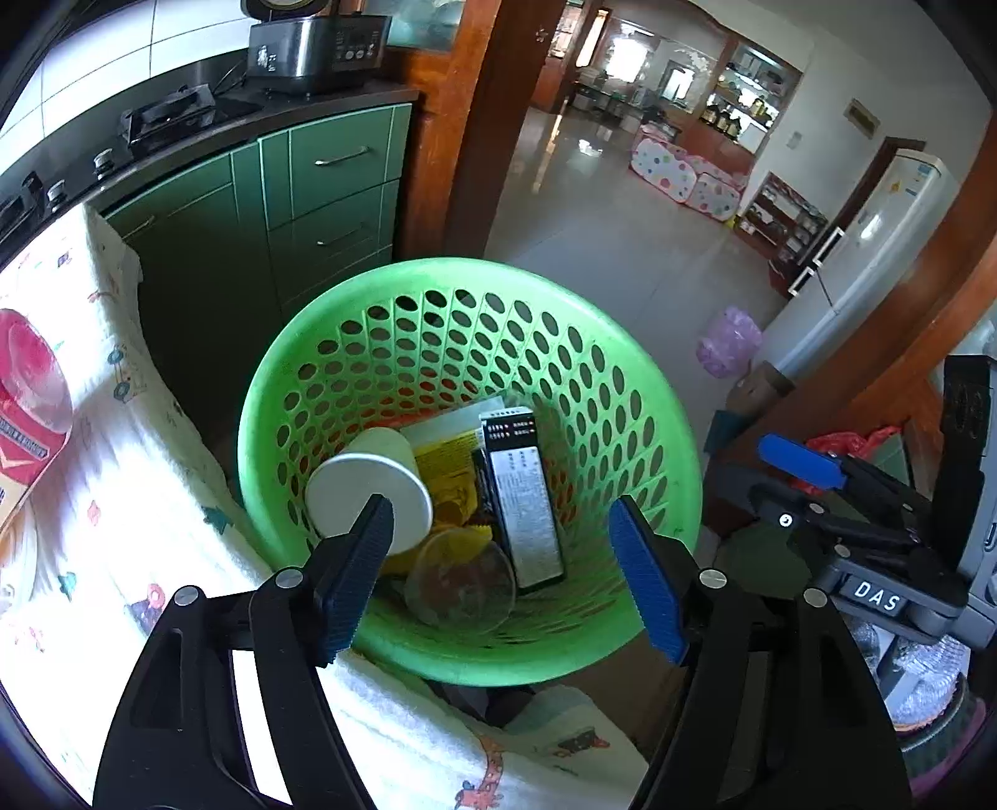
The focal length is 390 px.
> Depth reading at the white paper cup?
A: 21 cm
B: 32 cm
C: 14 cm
A
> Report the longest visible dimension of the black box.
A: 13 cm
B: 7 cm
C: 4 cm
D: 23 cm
A
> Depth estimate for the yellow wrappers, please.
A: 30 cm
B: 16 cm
A
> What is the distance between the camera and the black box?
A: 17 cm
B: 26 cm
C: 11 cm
B
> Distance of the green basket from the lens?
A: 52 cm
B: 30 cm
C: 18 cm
B
